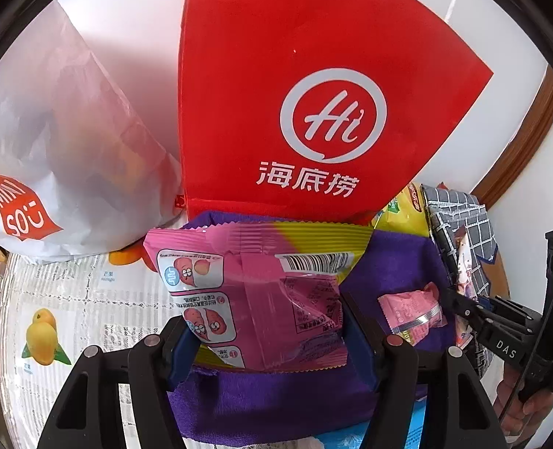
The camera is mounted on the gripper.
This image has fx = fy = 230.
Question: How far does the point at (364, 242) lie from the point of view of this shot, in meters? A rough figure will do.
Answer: ~0.10 meters.

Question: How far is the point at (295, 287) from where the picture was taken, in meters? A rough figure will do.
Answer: ~0.09 meters.

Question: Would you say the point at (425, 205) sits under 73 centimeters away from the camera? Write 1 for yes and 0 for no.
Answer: 1

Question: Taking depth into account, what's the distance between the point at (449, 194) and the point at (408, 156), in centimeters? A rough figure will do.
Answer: ~27 centimeters.

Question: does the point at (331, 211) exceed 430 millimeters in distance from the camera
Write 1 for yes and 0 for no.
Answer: 0

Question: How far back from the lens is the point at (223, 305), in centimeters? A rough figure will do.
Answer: ~8 centimeters.

